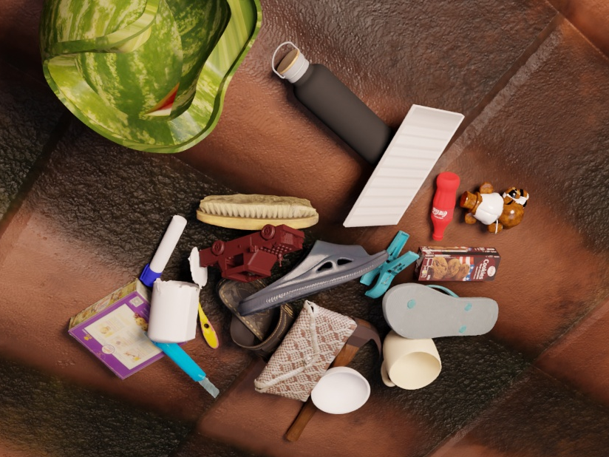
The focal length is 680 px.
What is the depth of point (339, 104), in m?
0.951
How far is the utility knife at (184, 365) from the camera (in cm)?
120.3
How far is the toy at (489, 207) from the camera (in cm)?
112.6
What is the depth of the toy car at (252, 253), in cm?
106.7
